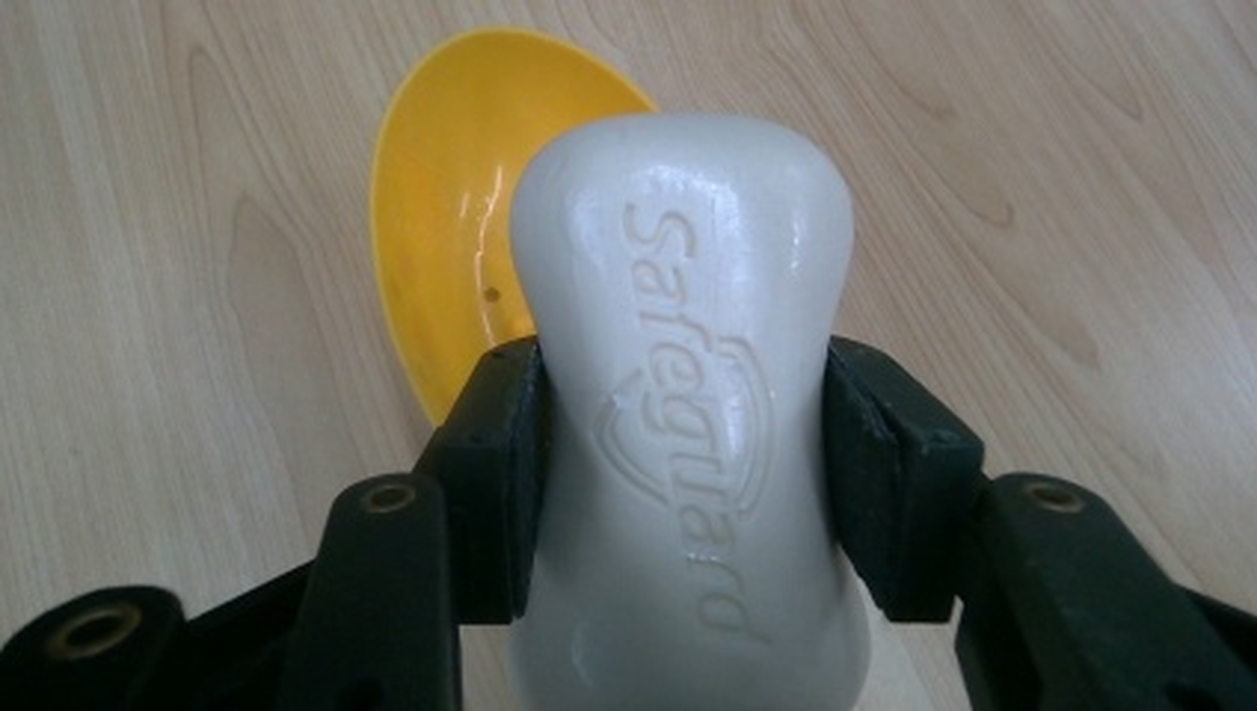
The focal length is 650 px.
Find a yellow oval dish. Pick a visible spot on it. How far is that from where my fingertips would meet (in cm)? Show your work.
Where the fingertips would meet: pixel (678, 392), depth ≈ 11.2 cm
Yellow oval dish: pixel (505, 87), depth ≈ 15.8 cm
Forward = object depth - fingertip depth = 15.8 - 11.2 = 4.6 cm
Right of the fingertips ≈ -3.9 cm
Down from the fingertips ≈ -7.2 cm
Distance = √(forward² + right² + down²) = √(4.6² + (-3.9)² + (-7.2)²) = 9.4 cm
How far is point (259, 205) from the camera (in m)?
0.200
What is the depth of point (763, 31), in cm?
22.1
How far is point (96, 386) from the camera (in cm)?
18.5
